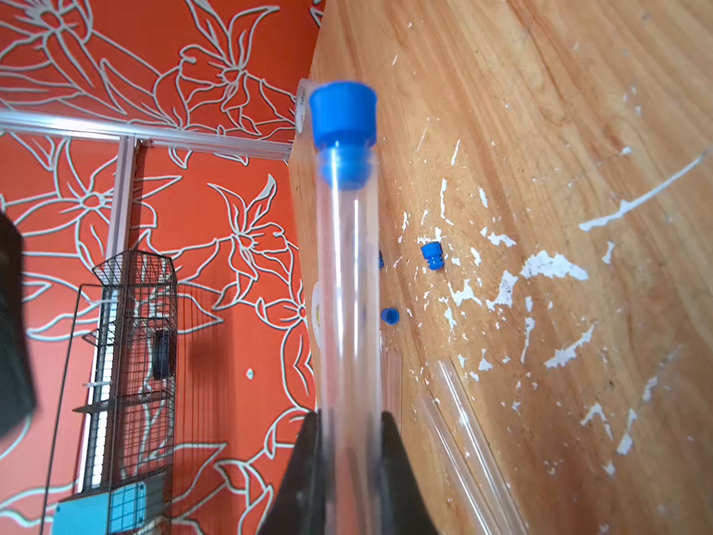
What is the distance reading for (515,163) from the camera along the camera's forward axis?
18.9 centimetres

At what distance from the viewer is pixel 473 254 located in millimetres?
226

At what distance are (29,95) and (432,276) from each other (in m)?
0.94

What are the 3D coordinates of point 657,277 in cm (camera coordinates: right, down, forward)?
(13.0, 0.4, 12.9)

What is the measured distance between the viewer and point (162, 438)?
0.57 meters

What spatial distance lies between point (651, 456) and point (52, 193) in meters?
0.99

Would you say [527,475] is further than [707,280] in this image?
Yes

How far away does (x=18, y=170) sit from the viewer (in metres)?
0.65

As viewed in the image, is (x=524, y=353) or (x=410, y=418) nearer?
(x=524, y=353)

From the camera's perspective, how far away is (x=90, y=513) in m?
0.43

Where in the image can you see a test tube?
[348, 286]

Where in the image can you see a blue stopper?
(343, 118)

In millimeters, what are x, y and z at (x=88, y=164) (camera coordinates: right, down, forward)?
(-637, -229, 707)

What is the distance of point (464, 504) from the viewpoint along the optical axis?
0.25 metres

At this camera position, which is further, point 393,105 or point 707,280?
point 393,105

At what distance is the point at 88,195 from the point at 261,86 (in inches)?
18.22

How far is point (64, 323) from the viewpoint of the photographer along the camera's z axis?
584 mm

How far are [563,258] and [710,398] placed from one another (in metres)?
0.07

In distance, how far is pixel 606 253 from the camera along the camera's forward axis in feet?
0.48
